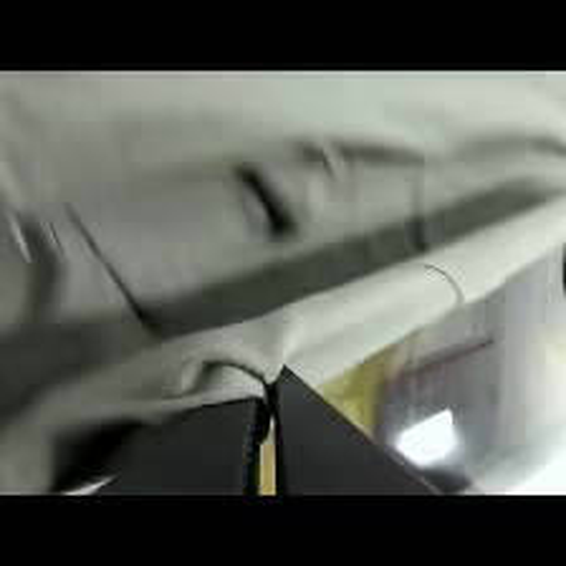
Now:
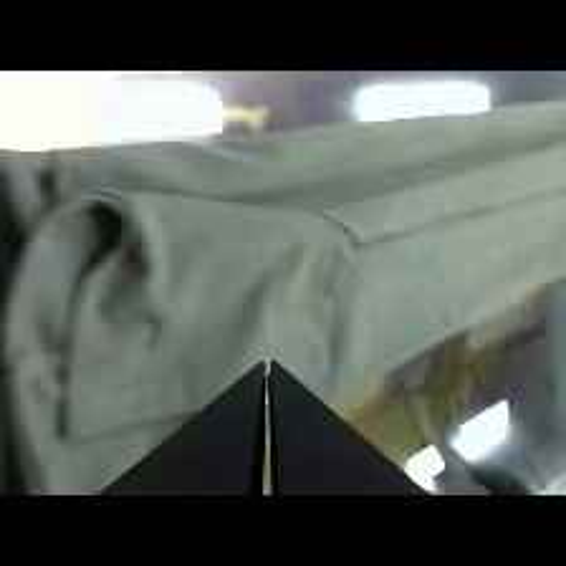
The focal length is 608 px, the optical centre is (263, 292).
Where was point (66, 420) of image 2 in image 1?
out of view
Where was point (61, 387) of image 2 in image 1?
out of view
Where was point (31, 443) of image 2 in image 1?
out of view
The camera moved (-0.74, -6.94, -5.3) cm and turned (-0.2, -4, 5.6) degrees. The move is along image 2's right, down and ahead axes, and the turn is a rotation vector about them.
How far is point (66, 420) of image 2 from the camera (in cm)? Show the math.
Match in image 1: out of view, so can't triangulate
Depth ≈ 30.8 cm
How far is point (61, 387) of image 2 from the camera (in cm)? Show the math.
Match in image 1: out of view, so can't triangulate
Depth ≈ 30.5 cm
